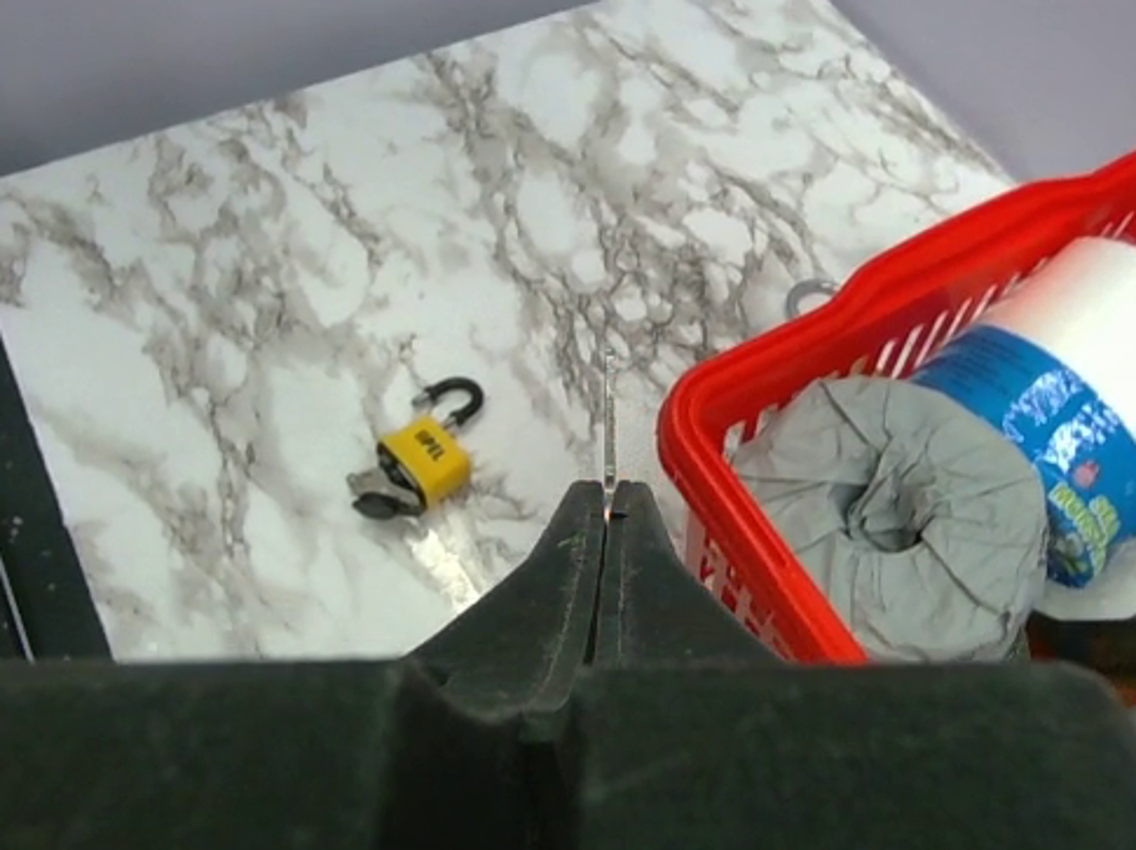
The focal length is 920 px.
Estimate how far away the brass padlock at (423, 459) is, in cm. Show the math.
Actual span ≈ 10.3 cm
Endpoints: (372, 517), (483, 393)
Span in the image = √((483 - 372)² + (517 - 393)²) = 166 px
Depth = focal length × actual span / span in the image = 920 × 10.3 / 166 = 57.1 cm
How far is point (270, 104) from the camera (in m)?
0.688
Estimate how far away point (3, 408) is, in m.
0.536
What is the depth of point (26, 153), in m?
0.655
